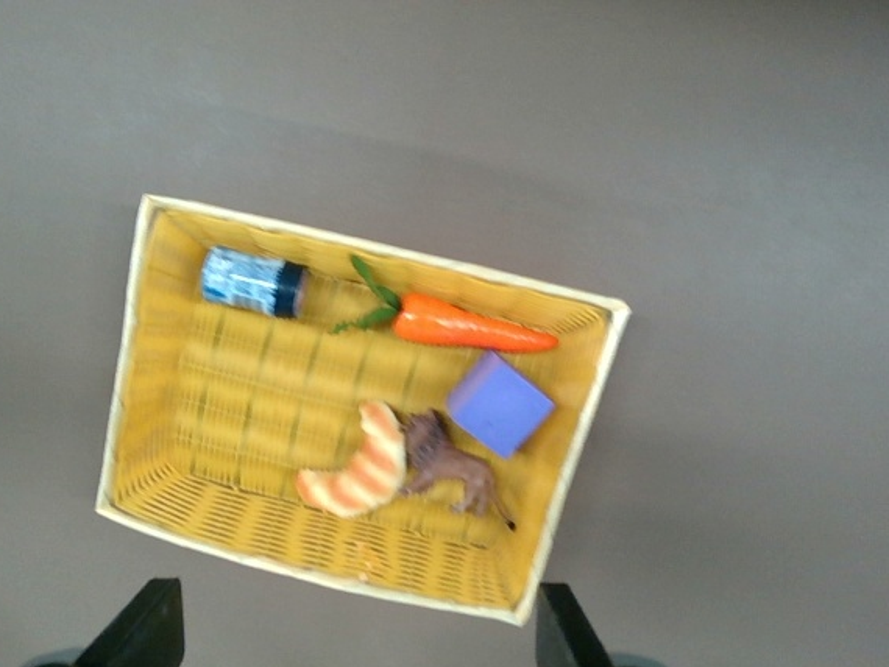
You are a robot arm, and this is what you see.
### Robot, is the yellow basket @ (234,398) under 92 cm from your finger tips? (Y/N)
Y

